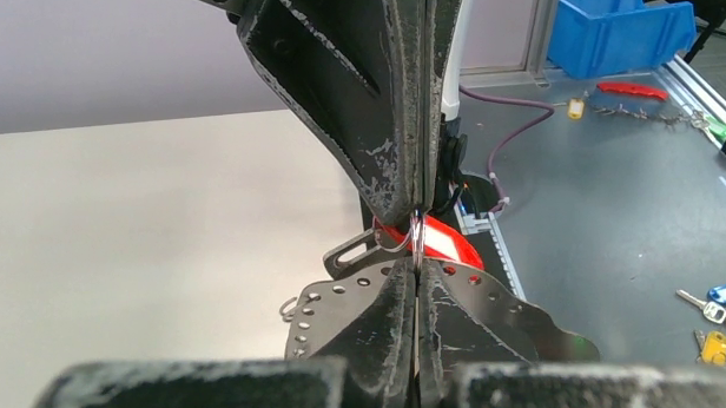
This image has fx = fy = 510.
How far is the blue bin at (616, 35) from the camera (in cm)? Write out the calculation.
Physical size ≈ 24.3 cm
Edges: (553, 34), (694, 15)
Apparent size = √((694 - 553)² + (34 - 15)²) = 142 px
Depth = focal length · physical size / apparent size = 510 · 24.3 / 142 = 87.3 cm
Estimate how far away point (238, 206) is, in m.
0.65
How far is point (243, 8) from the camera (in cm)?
16.6
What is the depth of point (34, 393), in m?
0.47
